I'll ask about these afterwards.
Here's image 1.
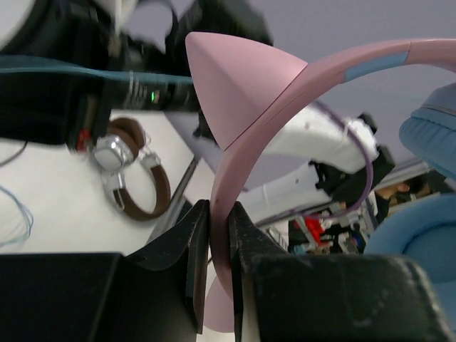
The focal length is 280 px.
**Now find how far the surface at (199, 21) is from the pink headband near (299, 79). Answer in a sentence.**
The segment joining the pink headband near (299, 79) and the surface at (199, 21) has a length of 13.3 cm.

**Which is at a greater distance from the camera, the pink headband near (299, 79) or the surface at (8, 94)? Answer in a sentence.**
Between the pink headband near (299, 79) and the surface at (8, 94), the object deeper in the scene is the surface at (8, 94).

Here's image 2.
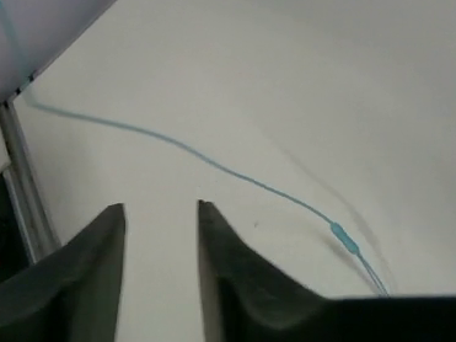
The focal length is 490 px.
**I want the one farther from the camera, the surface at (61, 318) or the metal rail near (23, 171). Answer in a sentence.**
Between the surface at (61, 318) and the metal rail near (23, 171), the one lying at greater depth is the metal rail near (23, 171).

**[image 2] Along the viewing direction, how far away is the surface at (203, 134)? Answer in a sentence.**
From the look of it, the surface at (203, 134) is 49.5 cm from the camera.

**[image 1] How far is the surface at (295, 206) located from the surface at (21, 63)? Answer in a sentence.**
Measured in 3D, the distance from the surface at (295, 206) to the surface at (21, 63) is 43.4 cm.

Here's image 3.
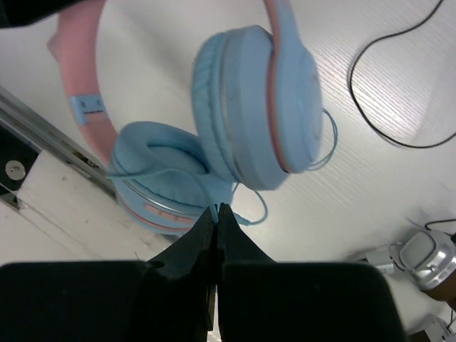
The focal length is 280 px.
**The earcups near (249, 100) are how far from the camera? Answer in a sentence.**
From the viewpoint of this photo, the earcups near (249, 100) are 12.6 cm away.

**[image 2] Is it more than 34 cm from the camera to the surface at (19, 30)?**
yep

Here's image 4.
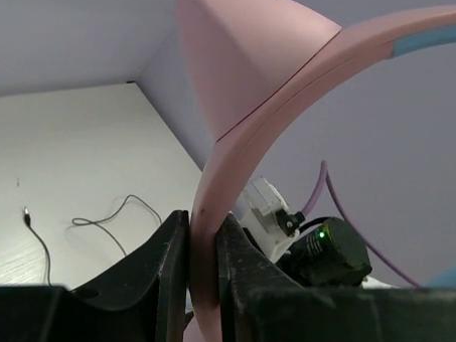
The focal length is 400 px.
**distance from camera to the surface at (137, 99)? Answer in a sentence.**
The distance between the lens and the surface at (137, 99) is 104.0 cm.

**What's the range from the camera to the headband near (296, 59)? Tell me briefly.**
The depth at the headband near (296, 59) is 10.6 cm.

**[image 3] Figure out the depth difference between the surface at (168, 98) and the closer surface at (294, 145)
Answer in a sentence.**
The depth of the surface at (168, 98) minus the depth of the surface at (294, 145) comes out to 23.1 cm.

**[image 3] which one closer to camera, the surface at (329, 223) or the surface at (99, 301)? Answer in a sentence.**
From the camera's viewpoint, the closer of the surface at (329, 223) and the surface at (99, 301) is the surface at (99, 301).

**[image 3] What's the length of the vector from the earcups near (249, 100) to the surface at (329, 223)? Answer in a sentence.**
The Euclidean distance from the earcups near (249, 100) to the surface at (329, 223) measures 29.6 cm.

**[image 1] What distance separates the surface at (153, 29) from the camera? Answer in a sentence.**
In camera coordinates, the surface at (153, 29) has a depth of 67.9 cm.

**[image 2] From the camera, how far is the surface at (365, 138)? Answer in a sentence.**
The surface at (365, 138) appears at a camera distance of 41.2 cm.

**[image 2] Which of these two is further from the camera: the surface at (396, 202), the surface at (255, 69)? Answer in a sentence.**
Between the surface at (255, 69) and the surface at (396, 202), the one that lies farther from the camera is the surface at (255, 69).

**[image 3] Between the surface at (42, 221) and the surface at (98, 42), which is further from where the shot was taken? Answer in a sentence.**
Ranking the surface at (98, 42) and the surface at (42, 221) by depth, the farther comes out as the surface at (42, 221).

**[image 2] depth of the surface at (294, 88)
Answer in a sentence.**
From the look of it, the surface at (294, 88) is 46.6 cm from the camera.

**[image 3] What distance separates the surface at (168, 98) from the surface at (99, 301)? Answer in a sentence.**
Measured point to point, the surface at (168, 98) and the surface at (99, 301) are 35.9 cm apart.

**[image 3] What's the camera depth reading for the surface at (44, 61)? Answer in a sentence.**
The distance from the camera to the surface at (44, 61) is 37.3 cm.

